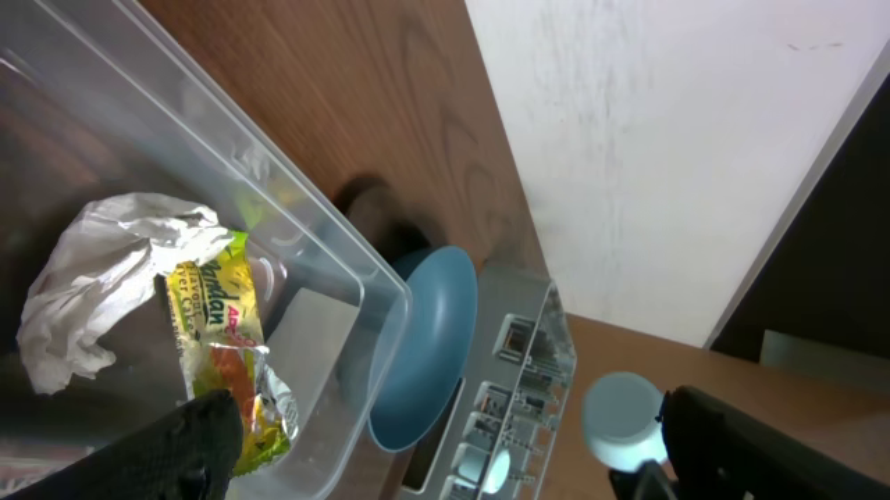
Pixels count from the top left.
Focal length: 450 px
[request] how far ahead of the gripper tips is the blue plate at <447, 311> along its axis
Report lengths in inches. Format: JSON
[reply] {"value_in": 14.3}
